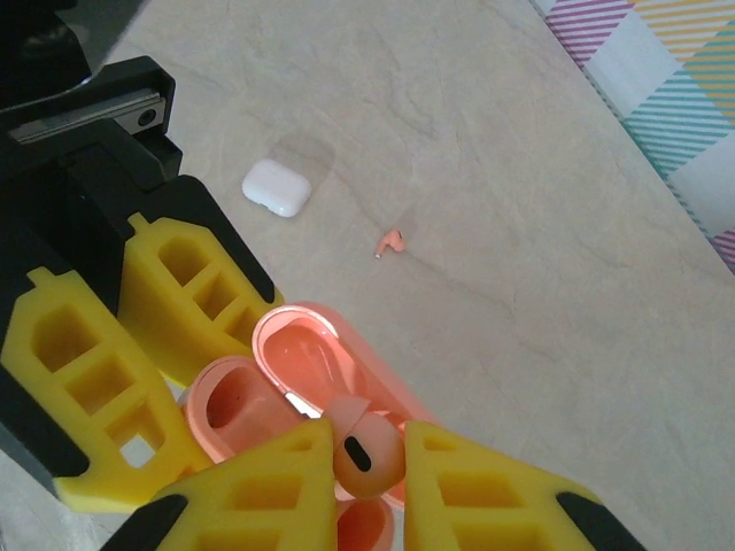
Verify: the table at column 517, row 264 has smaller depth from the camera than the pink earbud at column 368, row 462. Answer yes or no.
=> no
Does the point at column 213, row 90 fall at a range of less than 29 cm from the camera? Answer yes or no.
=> no
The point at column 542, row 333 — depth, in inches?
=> 16.9 in
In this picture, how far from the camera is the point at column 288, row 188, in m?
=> 0.414 m
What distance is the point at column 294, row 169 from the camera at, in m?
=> 0.444 m
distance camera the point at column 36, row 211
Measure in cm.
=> 9.6 cm
